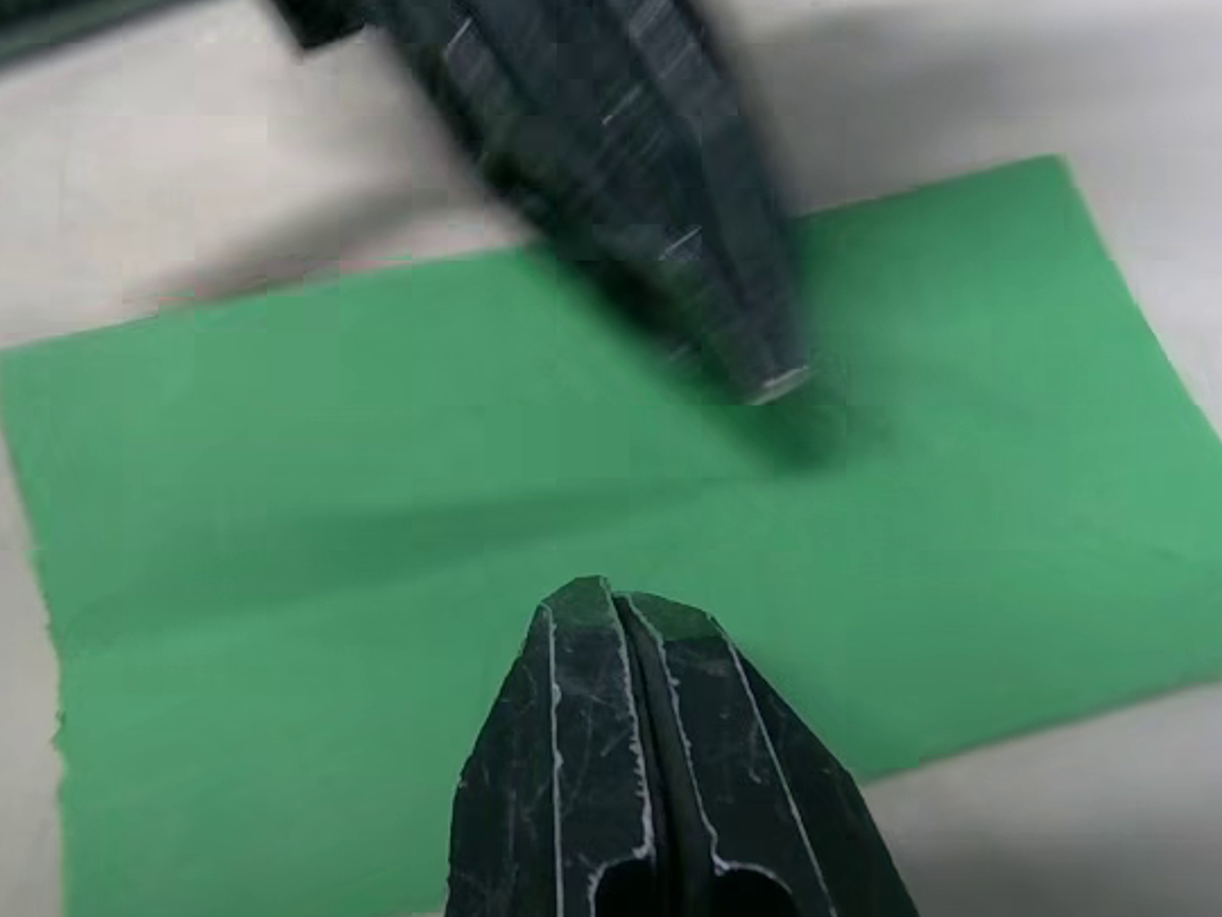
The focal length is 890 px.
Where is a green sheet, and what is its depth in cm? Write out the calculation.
Location: (308, 501)
Edges: (62, 672), (1202, 416)
Apparent size = √((1202 - 62)² + (672 - 416)²) = 1168 px
Actual size ≈ 14.4 cm
Depth = focal length × actual size / apparent size = 890 × 14.4 / 1168 = 11.0 cm
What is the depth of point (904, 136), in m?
0.13
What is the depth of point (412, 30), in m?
0.10
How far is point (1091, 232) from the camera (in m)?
0.12
